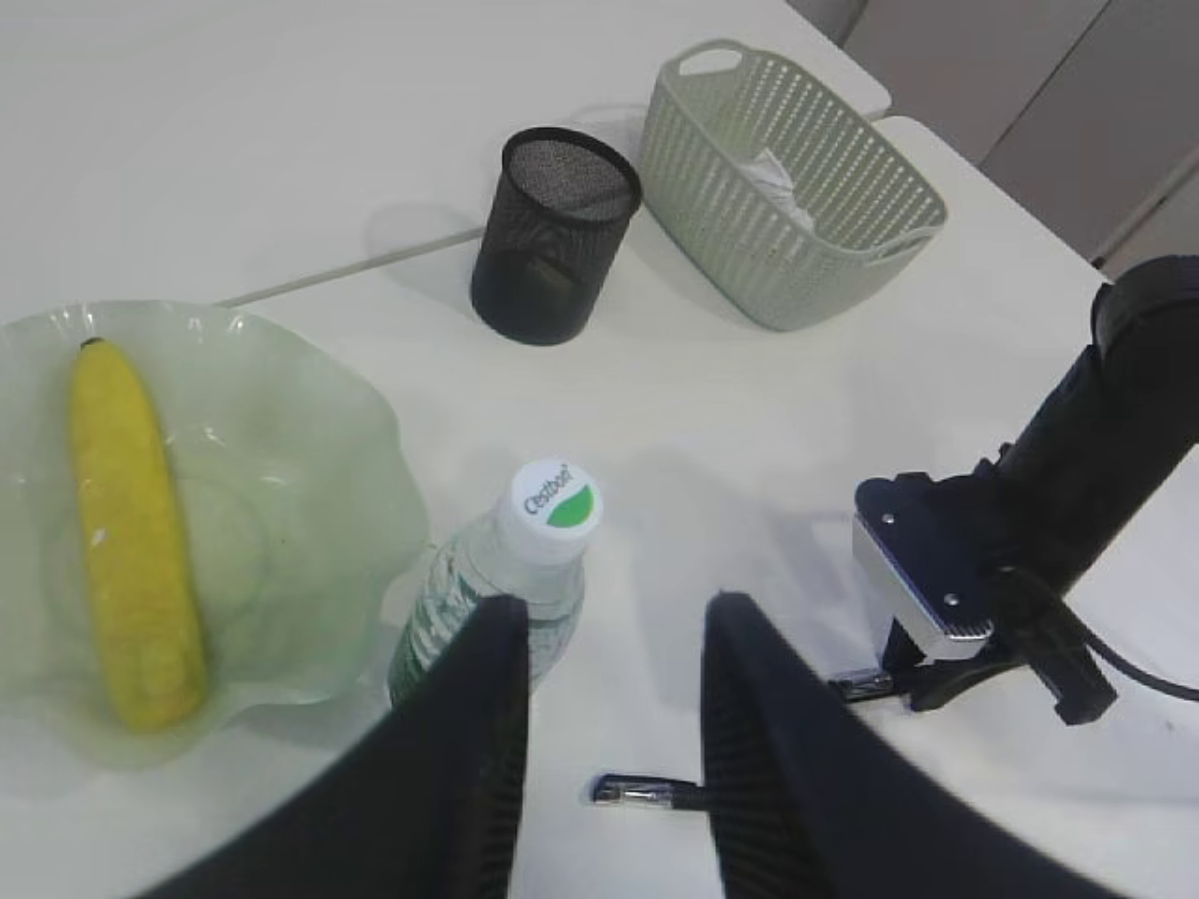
Please state where the banana is relative to the camera as three numbers (x, y, z) in m, using axes x forward, y left, z up.
Answer: (0.380, 0.190, -0.051)
